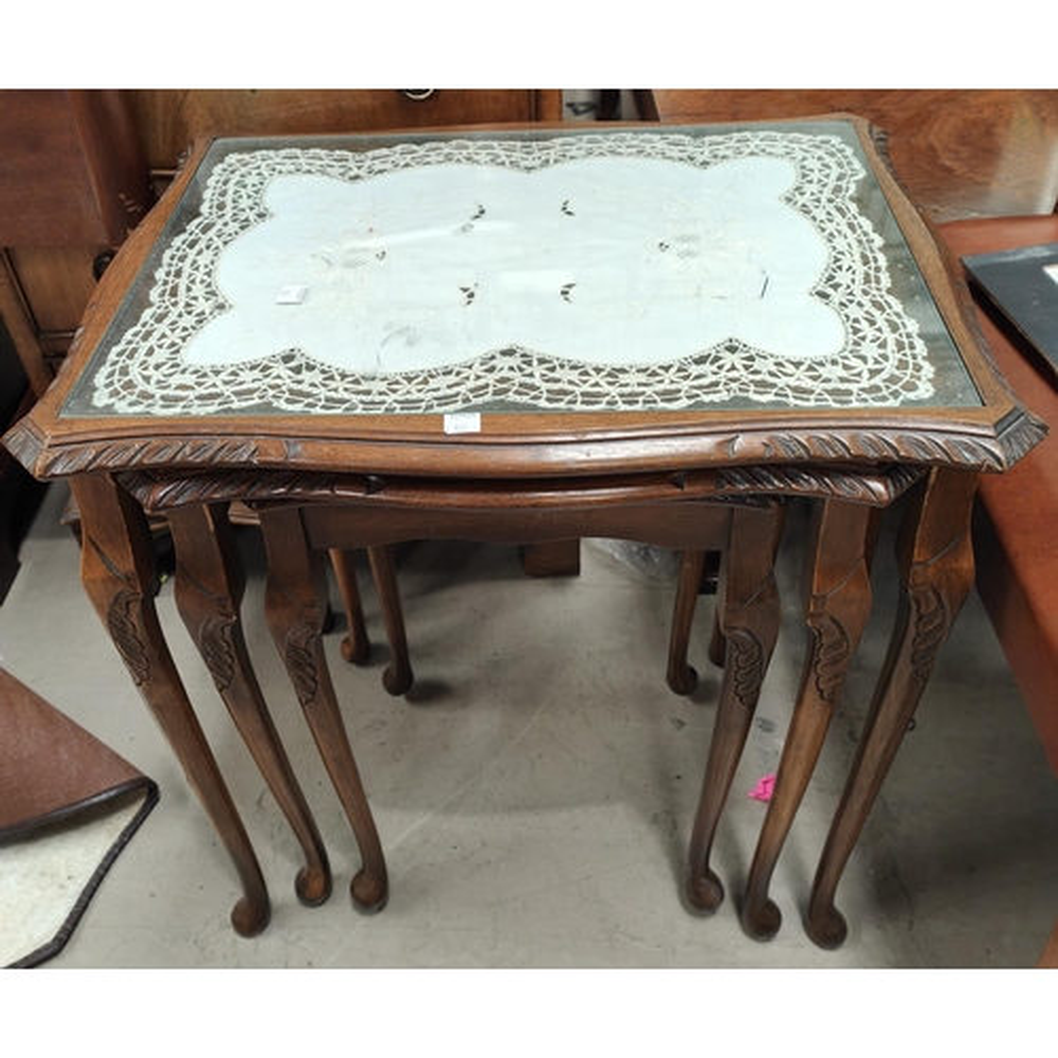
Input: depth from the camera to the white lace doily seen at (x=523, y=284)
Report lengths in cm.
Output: 100.0
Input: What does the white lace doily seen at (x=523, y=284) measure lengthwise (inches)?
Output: 17.7
